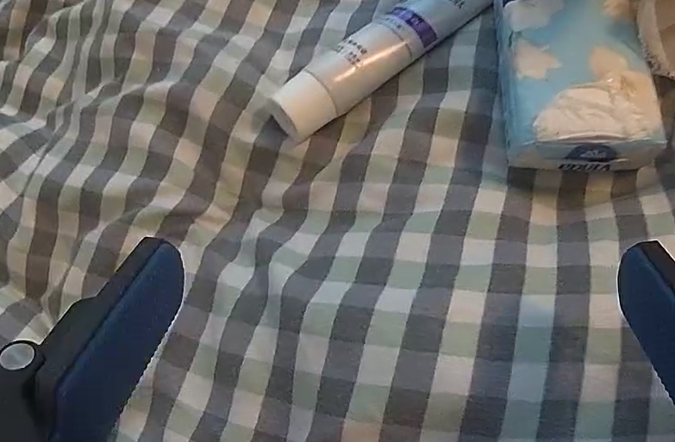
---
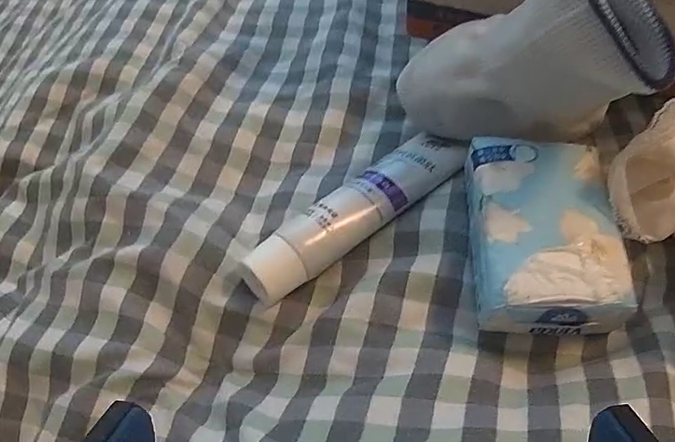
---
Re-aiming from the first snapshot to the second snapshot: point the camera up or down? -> up
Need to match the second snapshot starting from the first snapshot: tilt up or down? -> up
